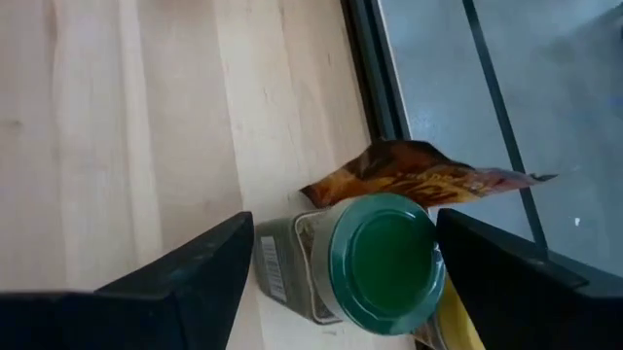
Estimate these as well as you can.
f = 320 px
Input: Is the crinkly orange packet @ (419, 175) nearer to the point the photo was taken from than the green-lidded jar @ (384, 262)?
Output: No
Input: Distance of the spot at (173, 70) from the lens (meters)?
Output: ~0.192 m
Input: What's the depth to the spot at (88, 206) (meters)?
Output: ~0.165 m
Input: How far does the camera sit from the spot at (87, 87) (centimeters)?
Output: ~17.5 cm
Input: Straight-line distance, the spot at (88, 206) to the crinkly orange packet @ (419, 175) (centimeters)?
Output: ~16.6 cm
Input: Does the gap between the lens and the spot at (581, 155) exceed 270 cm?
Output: No
